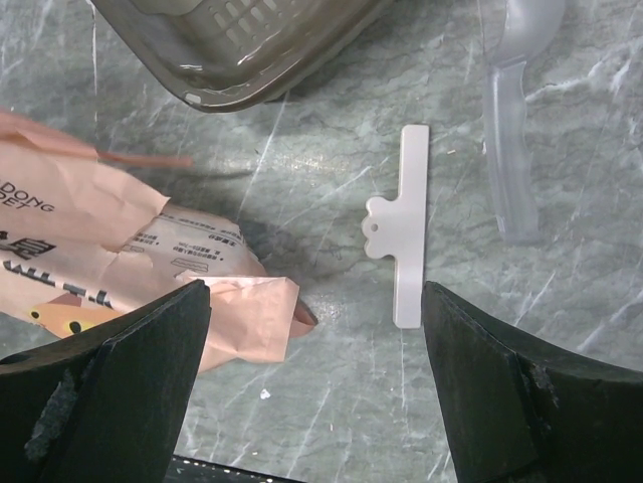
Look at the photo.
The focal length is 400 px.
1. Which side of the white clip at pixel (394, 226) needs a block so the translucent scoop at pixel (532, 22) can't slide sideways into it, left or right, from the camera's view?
right
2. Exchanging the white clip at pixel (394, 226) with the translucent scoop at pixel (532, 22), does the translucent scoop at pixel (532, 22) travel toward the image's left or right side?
left
